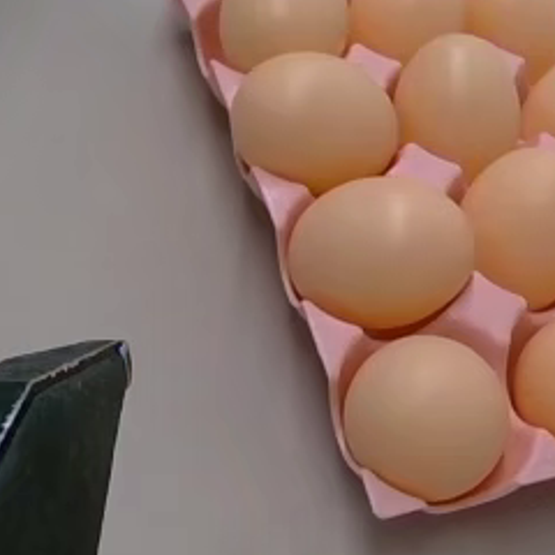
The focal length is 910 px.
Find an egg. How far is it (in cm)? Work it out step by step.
Position in the image: (426, 408)
Edge pixels: (356, 372), (497, 457)
Apparent size = √((497 − 356)² + (457 − 372)²) = 165 px
Real size ≈ 3.7 cm
Distance from the camera = focal length × real size / apparent size = 910 × 3.7 / 165 = 20.4 cm
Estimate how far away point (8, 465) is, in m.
0.067
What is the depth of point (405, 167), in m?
0.262
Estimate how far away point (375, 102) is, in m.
0.261
